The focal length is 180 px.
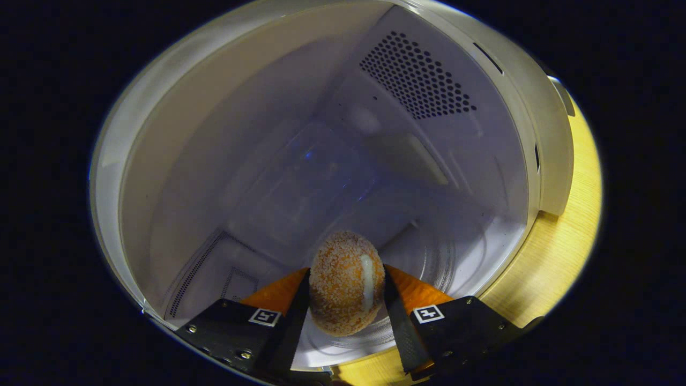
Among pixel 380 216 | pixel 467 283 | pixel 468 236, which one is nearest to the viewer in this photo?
pixel 467 283

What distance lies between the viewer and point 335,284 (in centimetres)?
9.4

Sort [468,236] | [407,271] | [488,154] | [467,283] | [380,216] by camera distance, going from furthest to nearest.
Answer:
[380,216], [407,271], [468,236], [467,283], [488,154]

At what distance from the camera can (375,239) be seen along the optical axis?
21.7 centimetres

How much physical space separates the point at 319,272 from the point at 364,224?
15.5 cm

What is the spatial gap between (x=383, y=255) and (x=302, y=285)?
0.120 meters

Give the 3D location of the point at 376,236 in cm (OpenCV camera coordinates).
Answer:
(4.3, 5.9, 22.0)

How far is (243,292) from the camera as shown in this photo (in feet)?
0.641

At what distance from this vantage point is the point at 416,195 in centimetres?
20.5

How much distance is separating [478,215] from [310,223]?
0.254 meters

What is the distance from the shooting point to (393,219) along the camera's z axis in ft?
0.713

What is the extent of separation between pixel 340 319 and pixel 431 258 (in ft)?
0.349

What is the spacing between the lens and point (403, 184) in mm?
229

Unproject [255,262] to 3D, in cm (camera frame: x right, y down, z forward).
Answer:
(-16.0, 13.4, 26.1)

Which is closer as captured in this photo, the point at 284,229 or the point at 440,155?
the point at 440,155

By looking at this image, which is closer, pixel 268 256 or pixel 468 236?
pixel 468 236

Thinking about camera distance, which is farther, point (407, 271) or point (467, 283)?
point (407, 271)

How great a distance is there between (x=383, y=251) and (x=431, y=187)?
103mm

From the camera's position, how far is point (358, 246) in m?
0.109

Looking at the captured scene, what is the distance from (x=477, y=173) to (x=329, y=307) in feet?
0.490

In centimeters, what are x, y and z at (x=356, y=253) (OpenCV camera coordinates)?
(0.8, 4.1, 10.4)

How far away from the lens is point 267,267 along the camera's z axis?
27.0 centimetres

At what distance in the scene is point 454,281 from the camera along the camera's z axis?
0.109 m
